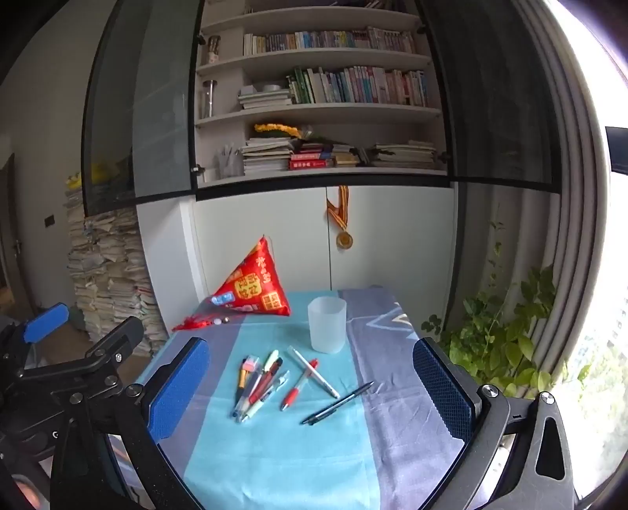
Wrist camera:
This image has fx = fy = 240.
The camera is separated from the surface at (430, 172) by 81.5 centimeters.
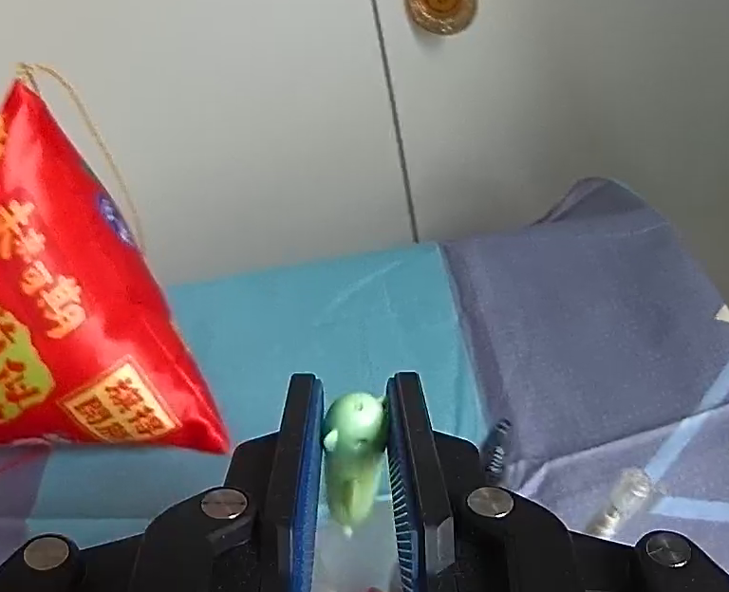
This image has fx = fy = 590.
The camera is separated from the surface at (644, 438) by 25.4 centimeters.
